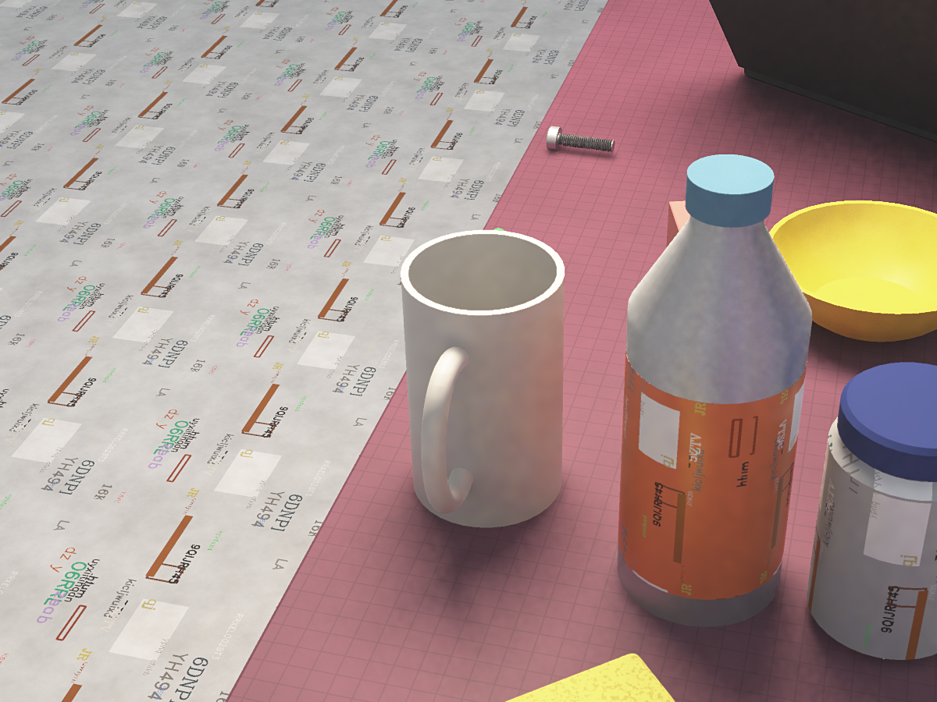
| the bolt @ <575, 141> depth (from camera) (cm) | 94 |
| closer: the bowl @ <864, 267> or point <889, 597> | point <889, 597> |
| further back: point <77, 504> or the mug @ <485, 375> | point <77, 504> |
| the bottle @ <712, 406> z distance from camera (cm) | 53 |
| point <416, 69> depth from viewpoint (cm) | 273 |
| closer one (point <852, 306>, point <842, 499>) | point <842, 499> |
